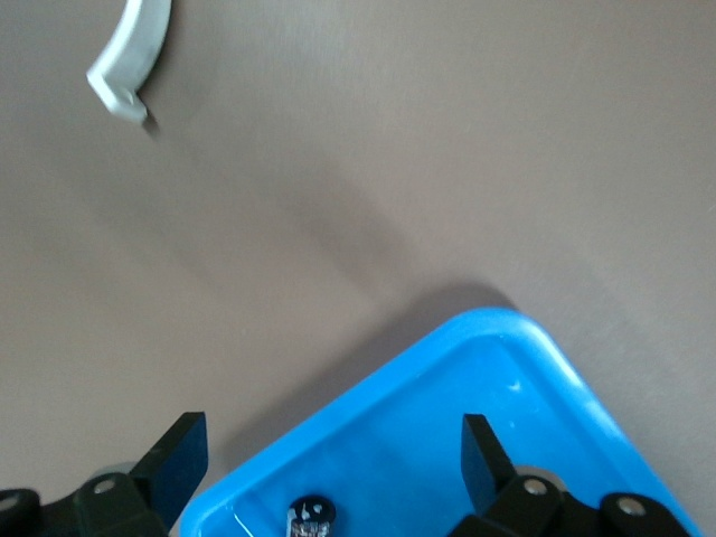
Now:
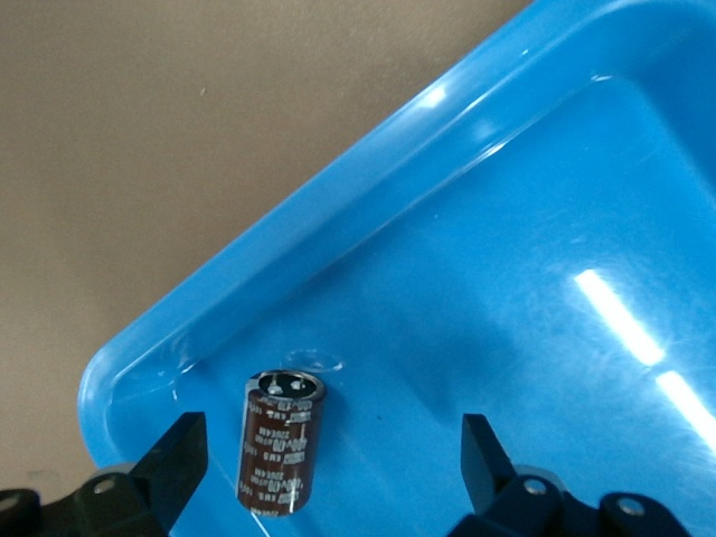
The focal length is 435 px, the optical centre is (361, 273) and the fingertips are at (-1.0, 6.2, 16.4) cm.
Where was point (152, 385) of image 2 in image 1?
[224, 515]
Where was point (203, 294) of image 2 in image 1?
[258, 468]
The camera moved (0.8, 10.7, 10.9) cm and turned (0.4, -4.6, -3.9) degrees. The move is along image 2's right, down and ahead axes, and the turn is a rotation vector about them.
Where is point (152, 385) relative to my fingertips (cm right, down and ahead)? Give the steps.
Same point in image 1: (224, 515)
Lens distortion: small
With the camera's turn undone = (224, 515) rotated by (-0.4, 4.6, 3.9) degrees = (245, 505)
Parallax in y = 505 - 385 = 120 px
Pixels from centre = 505 - 273 = 232 px
Depth = (focal length × move down - pixels from centre × move ahead) / parallax = (435 × 10.7 - 232 × 10.9) / 120 = (4654.5 - 2528.8) / 120 = 2125.7 / 120 = 17.7 cm
Right of the camera = (x - centre x) × depth / focal length = (152 - 361) × 17.7 / 435 = -8.5 cm
Down from the camera = (y - centre y) × depth / focal length = (385 - 273) × 17.7 / 435 = 4.6 cm
Offset = (right, down, depth) - fingertips = (-8.5, 4.6, 17.7) - (-1.0, 6.2, 16.4) = (-7.5, -1.6, 1.3) cm
Between the fingers? no
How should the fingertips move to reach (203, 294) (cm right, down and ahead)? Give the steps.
Same point in image 1: (258, 468)
Lens distortion: small
With the camera's turn undone = (258, 468) rotated by (-0.4, 4.6, 3.9) degrees = (281, 462)
Parallax in y = 462 - 294 = 168 px
Pixels from centre = 462 - 273 = 189 px
Depth = (focal length × move down - pixels from centre × move ahead) / parallax = (435 × 10.7 - 189 × 10.9) / 168 = (4654.5 - 2060.1) / 168 = 2594.4 / 168 = 15.4 cm
Right of the camera = (x - centre x) × depth / focal length = (203 - 361) × 15.4 / 435 = -5.6 cm
Down from the camera = (y - centre y) × depth / focal length = (294 - 273) × 15.4 / 435 = 0.7 cm
Offset = (right, down, depth) - fingertips = (-5.6, 0.7, 15.4) - (-1.0, 6.2, 16.4) = (-4.6, -5.5, -1.0) cm
Between the fingers? no
